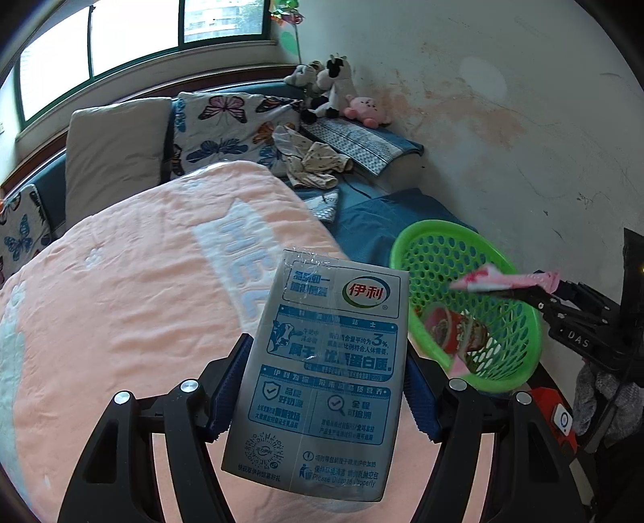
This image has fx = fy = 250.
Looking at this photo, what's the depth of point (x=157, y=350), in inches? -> 7.9 inches.
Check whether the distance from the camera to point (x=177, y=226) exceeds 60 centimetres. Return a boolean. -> False
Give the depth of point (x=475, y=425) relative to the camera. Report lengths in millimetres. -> 53 millimetres.
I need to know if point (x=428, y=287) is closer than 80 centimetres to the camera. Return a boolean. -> True
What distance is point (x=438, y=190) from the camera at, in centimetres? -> 92.9 centimetres.
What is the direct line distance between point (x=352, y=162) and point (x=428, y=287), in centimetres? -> 72.4 centimetres.
